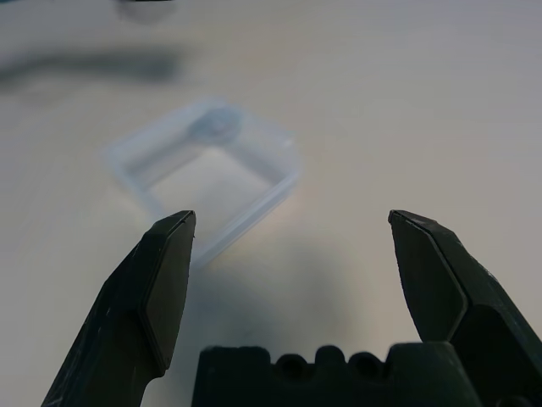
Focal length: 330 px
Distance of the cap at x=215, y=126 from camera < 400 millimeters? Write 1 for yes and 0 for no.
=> 1
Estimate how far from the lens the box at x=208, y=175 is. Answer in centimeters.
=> The box at x=208, y=175 sits about 27.4 centimeters away.
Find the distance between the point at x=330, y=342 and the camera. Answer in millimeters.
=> It's 181 millimeters away.
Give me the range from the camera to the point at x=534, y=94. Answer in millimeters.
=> It's roughly 322 millimeters from the lens.
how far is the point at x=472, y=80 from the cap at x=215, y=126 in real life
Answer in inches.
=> Somewhere around 10.7 inches.
